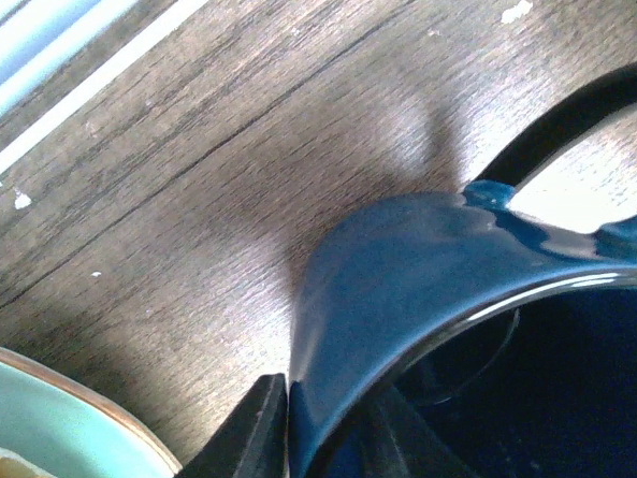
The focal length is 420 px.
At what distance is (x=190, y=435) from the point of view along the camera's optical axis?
0.507ft

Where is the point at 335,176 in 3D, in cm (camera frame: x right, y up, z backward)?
(0.5, 1.9, -13.2)

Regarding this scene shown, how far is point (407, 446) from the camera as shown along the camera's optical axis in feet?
0.197

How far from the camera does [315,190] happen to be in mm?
133

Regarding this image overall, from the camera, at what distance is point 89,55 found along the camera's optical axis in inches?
4.62

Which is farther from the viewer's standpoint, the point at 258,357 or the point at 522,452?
the point at 258,357

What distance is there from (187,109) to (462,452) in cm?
13.3

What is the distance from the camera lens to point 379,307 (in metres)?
0.078

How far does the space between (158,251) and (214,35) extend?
0.220ft

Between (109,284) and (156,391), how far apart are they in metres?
0.043

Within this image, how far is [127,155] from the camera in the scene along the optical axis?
0.126 meters

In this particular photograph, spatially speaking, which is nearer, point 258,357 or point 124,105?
point 124,105

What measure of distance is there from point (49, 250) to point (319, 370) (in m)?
0.102

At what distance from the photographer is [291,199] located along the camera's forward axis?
13.3 centimetres

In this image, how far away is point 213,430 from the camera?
155mm

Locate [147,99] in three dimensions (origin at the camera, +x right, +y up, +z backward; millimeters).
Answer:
(-50, 40, -122)

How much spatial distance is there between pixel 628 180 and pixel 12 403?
8.08 inches

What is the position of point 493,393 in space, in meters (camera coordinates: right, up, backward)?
(0.058, -0.051, -0.137)

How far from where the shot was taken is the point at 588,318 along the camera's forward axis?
0.381ft

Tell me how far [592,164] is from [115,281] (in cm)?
16.2

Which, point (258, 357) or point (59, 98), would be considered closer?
point (59, 98)
